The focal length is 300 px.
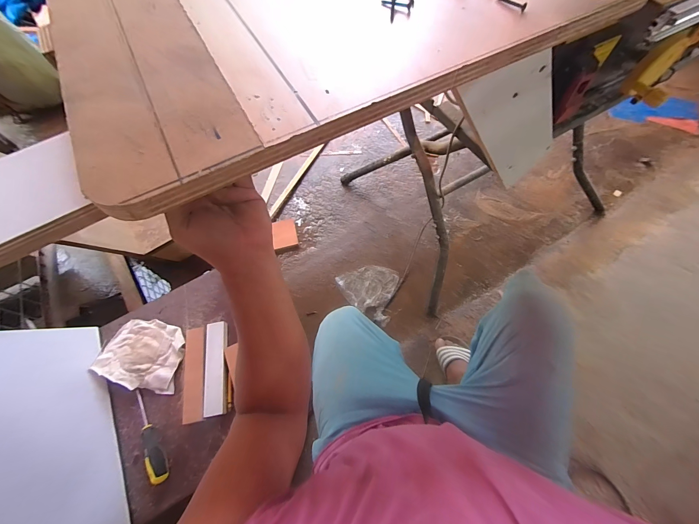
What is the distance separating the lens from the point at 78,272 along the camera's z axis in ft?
3.856

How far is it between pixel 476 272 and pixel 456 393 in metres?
0.704

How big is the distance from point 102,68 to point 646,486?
4.303ft

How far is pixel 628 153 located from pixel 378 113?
2.041 meters

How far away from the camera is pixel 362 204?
49.49 inches

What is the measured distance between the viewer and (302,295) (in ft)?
3.625

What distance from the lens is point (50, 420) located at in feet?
2.041

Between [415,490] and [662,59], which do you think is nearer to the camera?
[415,490]

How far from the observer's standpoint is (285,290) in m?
0.350

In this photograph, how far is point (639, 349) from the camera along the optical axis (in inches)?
34.39

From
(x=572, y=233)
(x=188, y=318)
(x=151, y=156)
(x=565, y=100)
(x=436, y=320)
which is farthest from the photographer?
(x=572, y=233)

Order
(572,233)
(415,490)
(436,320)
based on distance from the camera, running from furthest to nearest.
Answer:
(572,233)
(436,320)
(415,490)

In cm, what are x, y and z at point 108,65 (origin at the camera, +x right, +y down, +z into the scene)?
(-22.7, -18.5, 28.1)

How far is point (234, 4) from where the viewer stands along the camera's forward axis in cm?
32.4

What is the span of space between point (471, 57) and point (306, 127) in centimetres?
16.6

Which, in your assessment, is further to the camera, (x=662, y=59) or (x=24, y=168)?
(x=662, y=59)

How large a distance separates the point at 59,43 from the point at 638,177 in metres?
1.831

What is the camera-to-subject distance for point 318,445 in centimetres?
56.1

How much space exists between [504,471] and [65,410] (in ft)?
2.751

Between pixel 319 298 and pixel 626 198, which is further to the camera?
pixel 626 198

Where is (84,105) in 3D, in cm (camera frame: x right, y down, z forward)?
(-23.0, -13.6, 25.9)

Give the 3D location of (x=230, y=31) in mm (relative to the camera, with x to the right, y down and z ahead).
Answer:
(-121, -233, 302)

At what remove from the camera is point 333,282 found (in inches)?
44.05
